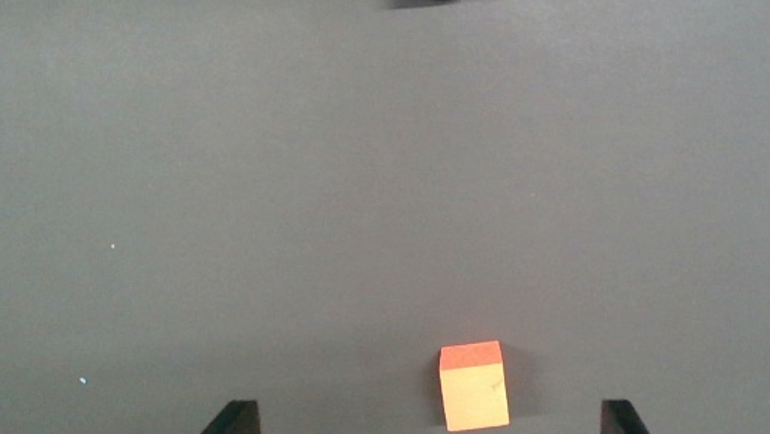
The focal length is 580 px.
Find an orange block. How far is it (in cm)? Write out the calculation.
Position in the image: (472, 367)
Edges: (468, 345), (477, 428)
Size in the image = √((477 − 468)² + (428 − 345)²) = 83 px
True size ≈ 8.1 cm
Depth = focal length × true size / size in the image = 580 × 8.1 / 83 = 56.6 cm
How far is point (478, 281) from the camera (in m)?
0.601
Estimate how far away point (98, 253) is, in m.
0.596
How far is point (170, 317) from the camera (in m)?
0.606
